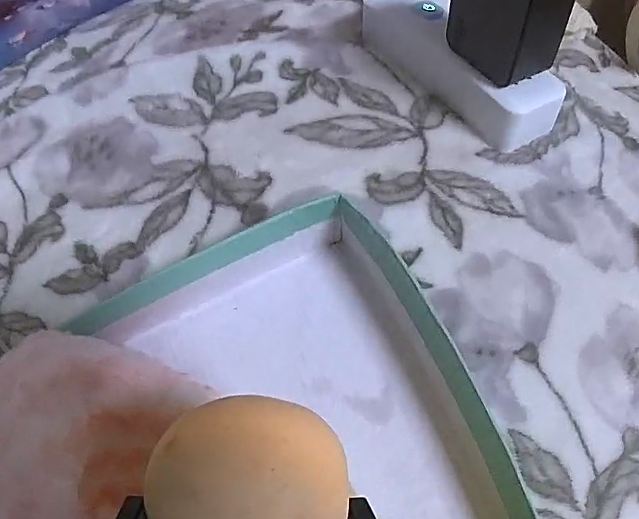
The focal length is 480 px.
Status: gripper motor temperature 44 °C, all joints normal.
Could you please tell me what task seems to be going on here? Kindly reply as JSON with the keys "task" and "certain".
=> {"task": "holding or moving a rounded object over a shallow container", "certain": false}
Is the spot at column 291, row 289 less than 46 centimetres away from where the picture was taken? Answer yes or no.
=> Yes
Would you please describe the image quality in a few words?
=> Slightly soft, with fairly even lighting.
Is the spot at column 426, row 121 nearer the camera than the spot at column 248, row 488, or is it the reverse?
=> The spot at column 248, row 488
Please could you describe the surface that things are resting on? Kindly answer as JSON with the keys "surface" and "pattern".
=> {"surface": "pale fabric", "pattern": "grey flowers and leaves"}
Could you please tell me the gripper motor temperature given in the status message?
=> The gripper motor temperature is 44 °C.
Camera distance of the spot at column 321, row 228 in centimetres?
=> About 19.2 centimetres
